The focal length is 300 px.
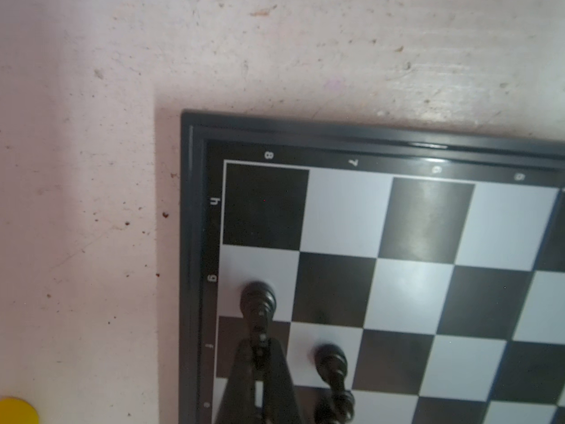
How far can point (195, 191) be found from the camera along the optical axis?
97mm

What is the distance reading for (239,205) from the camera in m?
0.101

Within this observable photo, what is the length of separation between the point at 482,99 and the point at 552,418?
4.95 inches

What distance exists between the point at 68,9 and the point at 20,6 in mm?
17

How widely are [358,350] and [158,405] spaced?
10.5 cm

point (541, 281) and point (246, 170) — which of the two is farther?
point (541, 281)

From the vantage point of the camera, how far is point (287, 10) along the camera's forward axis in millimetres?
100

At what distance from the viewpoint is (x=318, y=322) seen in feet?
0.388

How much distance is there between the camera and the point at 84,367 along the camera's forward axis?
14.3 cm

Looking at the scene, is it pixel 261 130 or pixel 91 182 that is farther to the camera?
pixel 91 182

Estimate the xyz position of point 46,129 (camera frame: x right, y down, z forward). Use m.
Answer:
(-0.091, -0.030, 0.106)

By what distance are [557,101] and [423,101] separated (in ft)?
0.161

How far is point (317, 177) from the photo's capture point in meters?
0.100

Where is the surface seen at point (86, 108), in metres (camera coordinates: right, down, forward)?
(-0.074, -0.036, 0.105)

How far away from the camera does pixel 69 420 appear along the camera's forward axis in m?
0.153

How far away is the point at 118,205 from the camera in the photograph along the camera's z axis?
0.118m

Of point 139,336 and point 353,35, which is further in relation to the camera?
point 139,336

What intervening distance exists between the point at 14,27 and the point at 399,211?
147 mm

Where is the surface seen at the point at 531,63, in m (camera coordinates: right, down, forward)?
(0.089, -0.050, 0.114)

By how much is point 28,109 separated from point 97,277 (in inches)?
2.73

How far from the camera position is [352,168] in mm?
100
